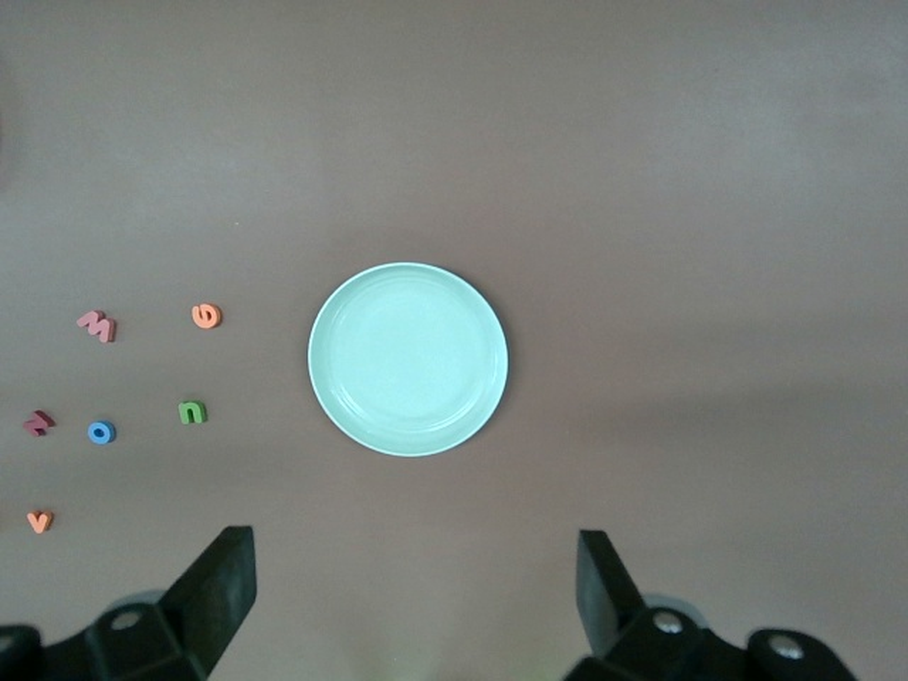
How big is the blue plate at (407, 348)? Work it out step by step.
Real span ≈ 19.8 cm
Opposite edges: (337, 289), (478, 429)
Span in the image = sqrt((478 - 337)^2 + (429 - 289)^2) = 199 px
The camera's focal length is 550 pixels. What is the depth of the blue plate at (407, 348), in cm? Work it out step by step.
Distance = focal length * real span / span in the image = 550 * 19.8 / 199 = 54.7 cm
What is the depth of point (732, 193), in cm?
51.9
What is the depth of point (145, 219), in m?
0.549
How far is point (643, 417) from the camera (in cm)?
56.8
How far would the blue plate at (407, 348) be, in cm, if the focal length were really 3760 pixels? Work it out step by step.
Distance = focal length * real span / span in the image = 3760 * 19.8 / 199 = 374.1 cm
